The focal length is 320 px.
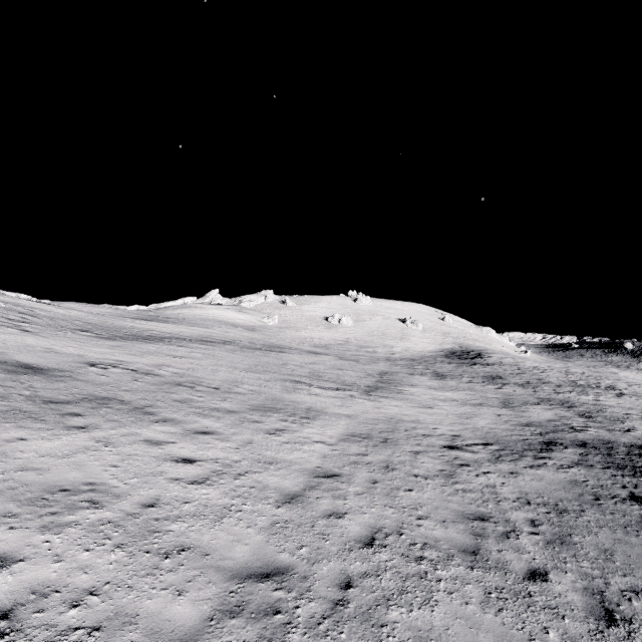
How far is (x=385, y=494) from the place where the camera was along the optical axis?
8.80 m

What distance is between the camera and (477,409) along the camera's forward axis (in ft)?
72.2

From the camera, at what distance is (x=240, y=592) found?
4.99 meters

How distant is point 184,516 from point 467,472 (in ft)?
30.2

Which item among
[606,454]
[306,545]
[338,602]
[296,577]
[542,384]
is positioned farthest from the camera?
[542,384]

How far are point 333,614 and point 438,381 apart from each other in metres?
30.9

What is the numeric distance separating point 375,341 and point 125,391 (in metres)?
67.1

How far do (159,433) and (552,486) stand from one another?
42.2 feet

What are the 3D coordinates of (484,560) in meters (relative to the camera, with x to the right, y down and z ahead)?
(3.34, 4.91, 6.58)

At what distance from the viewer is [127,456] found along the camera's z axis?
8172 mm

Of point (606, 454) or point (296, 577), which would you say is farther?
point (606, 454)

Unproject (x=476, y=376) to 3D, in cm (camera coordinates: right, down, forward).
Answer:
(1953, 697, 4019)

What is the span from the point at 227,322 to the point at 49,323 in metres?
40.1

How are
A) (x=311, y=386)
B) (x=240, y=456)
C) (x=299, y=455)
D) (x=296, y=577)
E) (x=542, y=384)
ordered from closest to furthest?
(x=296, y=577), (x=240, y=456), (x=299, y=455), (x=311, y=386), (x=542, y=384)

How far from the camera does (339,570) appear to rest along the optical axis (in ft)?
18.9

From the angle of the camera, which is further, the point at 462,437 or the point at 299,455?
the point at 462,437

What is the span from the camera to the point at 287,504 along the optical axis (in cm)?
762

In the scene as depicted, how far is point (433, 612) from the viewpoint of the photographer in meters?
5.12

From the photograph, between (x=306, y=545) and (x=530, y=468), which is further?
(x=530, y=468)

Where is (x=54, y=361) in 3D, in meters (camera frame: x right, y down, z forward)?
(-11.98, 1.83, 14.44)

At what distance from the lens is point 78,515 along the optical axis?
591 centimetres

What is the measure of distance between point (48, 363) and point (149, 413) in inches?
265

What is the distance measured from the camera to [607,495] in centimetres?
1041
